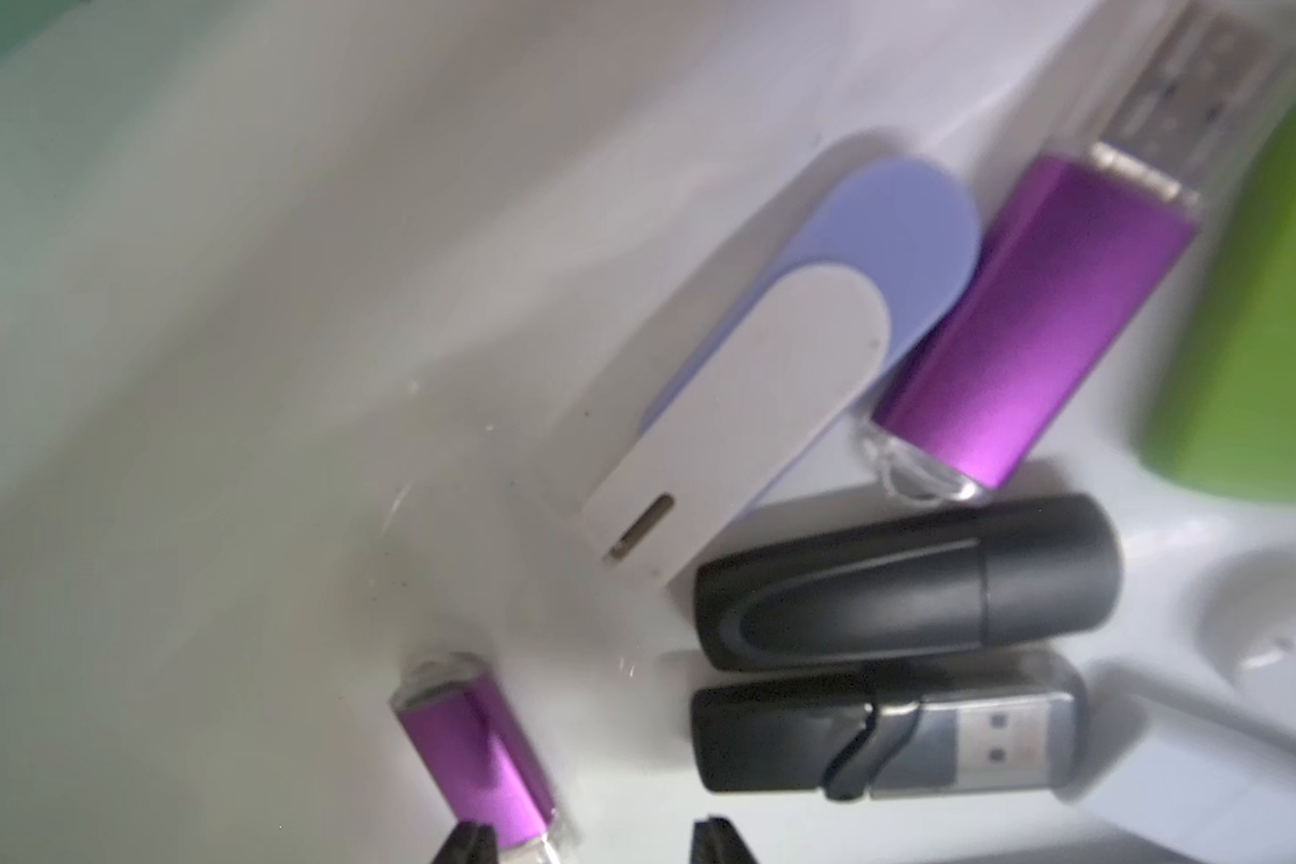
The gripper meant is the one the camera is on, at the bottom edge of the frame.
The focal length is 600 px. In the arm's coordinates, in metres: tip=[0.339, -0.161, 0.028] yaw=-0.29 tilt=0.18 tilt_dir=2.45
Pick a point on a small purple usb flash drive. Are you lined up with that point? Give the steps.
Small purple usb flash drive: at (479, 768)
Spot straight below the gripper: (616, 752)
Error right in the image ≈ -0.025 m
Error up in the image ≈ -0.002 m
Image right, in the arm's axes = (cos(yaw), sin(yaw)) = (cos(-0.29), sin(-0.29)) = (0.958, -0.286)
Image up, in the arm's axes = (-sin(yaw), cos(yaw)) = (0.286, 0.958)
Move = error right * image right + error up * image up = -0.025 * (0.958, -0.286) + (-0.002) * (0.286, 0.958) = (-0.025, 0.005) m
Goal = tip + move = (0.339, -0.161) + (-0.025, 0.005) = (0.314, -0.156) m
Length of the move = sqrt((-0.025)^2 + 0.005^2) = 0.025 m
Lined up (within 0.02 m)? 0.025 >= 0.02, so no
